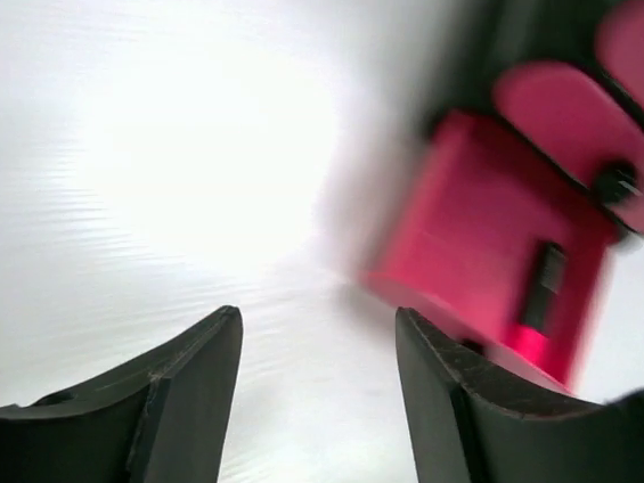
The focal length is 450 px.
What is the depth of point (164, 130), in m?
0.230
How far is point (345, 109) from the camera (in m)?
0.286
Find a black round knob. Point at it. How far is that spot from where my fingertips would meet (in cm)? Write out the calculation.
Where the fingertips would meet: pixel (317, 315), depth ≈ 14.9 cm
Black round knob: pixel (617, 181), depth ≈ 26.1 cm
Forward = object depth - fingertip depth = 26.1 - 14.9 = 11.2 cm
Right of the fingertips ≈ 17.3 cm
Down from the fingertips ≈ -6.7 cm
Straight-line distance = sqrt(forward^2 + right^2 + down^2) = sqrt(11.2^2 + 17.3^2 + (-6.7)^2) = 21.7 cm
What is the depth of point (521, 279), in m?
0.345
